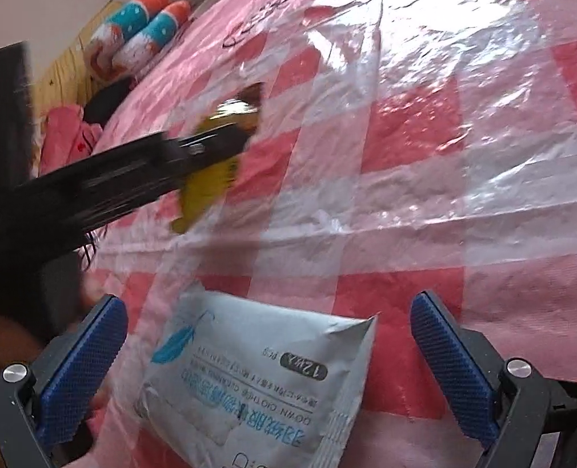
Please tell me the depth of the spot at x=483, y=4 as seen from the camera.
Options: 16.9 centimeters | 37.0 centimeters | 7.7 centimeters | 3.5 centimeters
16.9 centimeters
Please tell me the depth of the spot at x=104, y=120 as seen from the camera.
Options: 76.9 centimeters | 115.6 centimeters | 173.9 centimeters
173.9 centimeters
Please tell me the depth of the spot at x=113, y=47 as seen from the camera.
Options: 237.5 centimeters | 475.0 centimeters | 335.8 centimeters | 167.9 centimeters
167.9 centimeters
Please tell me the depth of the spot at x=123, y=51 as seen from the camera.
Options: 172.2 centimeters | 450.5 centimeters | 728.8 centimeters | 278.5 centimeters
172.2 centimeters
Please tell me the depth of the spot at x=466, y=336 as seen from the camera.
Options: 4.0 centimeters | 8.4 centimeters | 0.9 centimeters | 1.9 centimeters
8.4 centimeters
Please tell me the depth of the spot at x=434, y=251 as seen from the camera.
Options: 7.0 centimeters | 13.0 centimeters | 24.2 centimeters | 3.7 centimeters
13.0 centimeters
